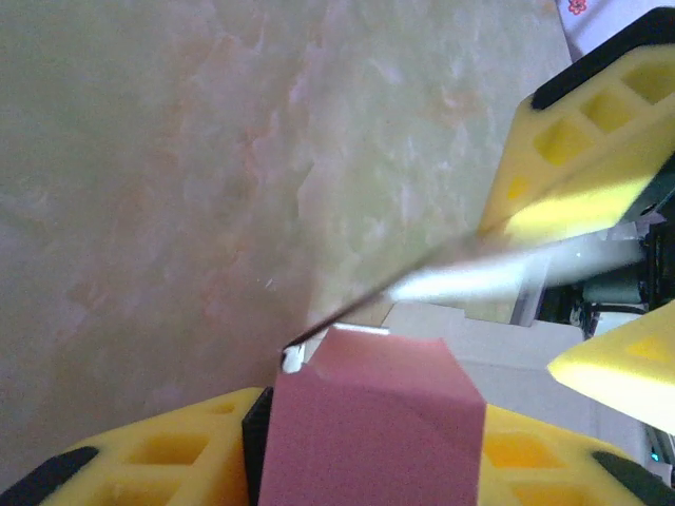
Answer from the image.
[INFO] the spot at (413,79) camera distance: 247 millimeters.
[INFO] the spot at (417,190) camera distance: 245 millimeters.
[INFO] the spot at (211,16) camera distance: 154 millimeters.
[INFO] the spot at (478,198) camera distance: 299 millimeters.
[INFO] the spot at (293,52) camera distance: 181 millimeters.
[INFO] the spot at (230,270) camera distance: 156 millimeters.
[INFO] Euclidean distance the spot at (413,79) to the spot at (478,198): 100 millimeters.
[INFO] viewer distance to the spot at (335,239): 196 millimeters.
